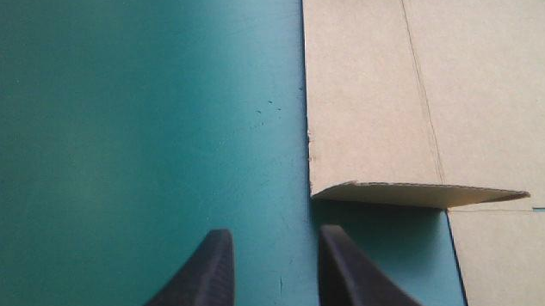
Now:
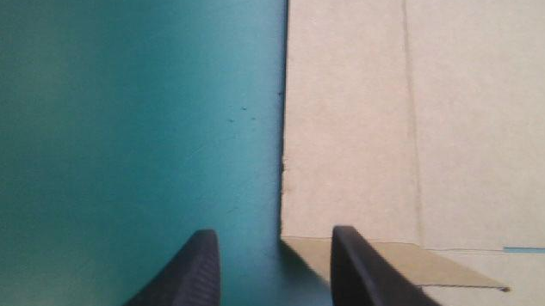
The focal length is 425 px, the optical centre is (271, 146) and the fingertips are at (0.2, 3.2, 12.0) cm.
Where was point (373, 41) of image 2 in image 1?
[380, 42]
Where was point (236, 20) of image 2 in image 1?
[259, 36]
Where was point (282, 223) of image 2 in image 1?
[311, 184]
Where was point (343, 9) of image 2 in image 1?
[351, 19]
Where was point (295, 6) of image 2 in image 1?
[309, 17]
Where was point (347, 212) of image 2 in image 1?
[372, 176]
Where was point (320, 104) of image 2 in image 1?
[338, 90]
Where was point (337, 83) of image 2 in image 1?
[352, 74]
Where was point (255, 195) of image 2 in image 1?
[284, 169]
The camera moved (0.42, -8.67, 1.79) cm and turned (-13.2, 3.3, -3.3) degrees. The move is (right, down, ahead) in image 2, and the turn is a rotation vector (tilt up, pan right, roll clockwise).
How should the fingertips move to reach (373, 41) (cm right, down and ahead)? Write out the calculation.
Match in image 1: (380, 42)
Lens distortion: small
With the camera's turn undone = (380, 42) rotated by (13.2, -3.3, 3.3) degrees = (372, -61)
Disparity in y = -61 - 41 = -102 px
Pixels from centre = -61 - 146 = -207 px
Depth = (focal length * move down - pixels from centre * move ahead) / disparity = (425 * (-8.67) - (-207) * 1.79) / (-102) = (-3684.75 - (-370.53)) / (-102) = -3314.22 / (-102) = 32.5 cm
Right of the camera = (x - centre x) * depth / focal length = (373 - 271) * 32.5 / 425 = 7.8 cm
Down from the camera = (y - centre y) * depth / focal length = (41 - 146) * 32.5 / 425 = -8.0 cm
Offset = (right, down, depth) - fingertips = (7.8, -8.0, 32.5) - (0.2, 3.2, 12.0) = (7.6, -11.2, 20.5) cm
Between the fingers? no
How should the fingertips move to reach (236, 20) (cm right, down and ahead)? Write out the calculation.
Match in image 1: (259, 36)
Lens distortion: small
With the camera's turn undone = (259, 36) rotated by (13.2, -3.3, 3.3) degrees = (242, -79)
Disparity in y = -79 - 20 = -99 px
Pixels from centre = -79 - 146 = -225 px
Depth = (focal length * move down - pixels from centre * move ahead) / disparity = (425 * (-8.67) - (-225) * 1.79) / (-99) = (-3684.75 - (-402.75)) / (-99) = -3282 / (-99) = 33.2 cm
Right of the camera = (x - centre x) * depth / focal length = (236 - 271) * 33.2 / 425 = -2.7 cm
Down from the camera = (y - centre y) * depth / focal length = (20 - 146) * 33.2 / 425 = -9.8 cm
Offset = (right, down, depth) - fingertips = (-2.7, -9.8, 33.2) - (0.2, 3.2, 12.0) = (-2.9, -13.0, 21.2) cm
Between the fingers? no
